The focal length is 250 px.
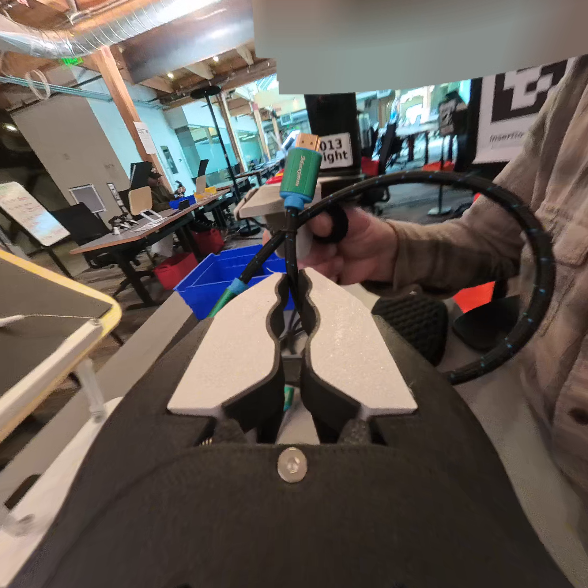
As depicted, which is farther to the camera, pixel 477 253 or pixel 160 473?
pixel 477 253

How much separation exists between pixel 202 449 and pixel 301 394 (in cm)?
4.0

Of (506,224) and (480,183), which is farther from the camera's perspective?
(506,224)

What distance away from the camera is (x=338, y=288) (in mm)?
109

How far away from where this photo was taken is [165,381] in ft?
0.229

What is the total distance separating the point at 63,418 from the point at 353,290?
620 mm

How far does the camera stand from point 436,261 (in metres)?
0.336

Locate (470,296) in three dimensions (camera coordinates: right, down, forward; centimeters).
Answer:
(83.4, 1.4, 116.8)

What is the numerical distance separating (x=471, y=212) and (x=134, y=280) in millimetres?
2730

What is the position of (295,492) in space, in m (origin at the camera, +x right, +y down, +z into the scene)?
(0.000, 0.036, 0.045)

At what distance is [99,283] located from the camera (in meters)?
3.745

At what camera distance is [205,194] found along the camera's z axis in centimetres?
363.1

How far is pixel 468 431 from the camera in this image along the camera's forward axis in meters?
0.058

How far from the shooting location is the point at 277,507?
0.043 meters

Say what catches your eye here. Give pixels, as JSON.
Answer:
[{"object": "braided HDMI cable", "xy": [543, 257]}]

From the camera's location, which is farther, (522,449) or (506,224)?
(506,224)

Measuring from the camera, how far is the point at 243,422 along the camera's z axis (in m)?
0.068

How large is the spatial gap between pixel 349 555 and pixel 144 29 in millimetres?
4654
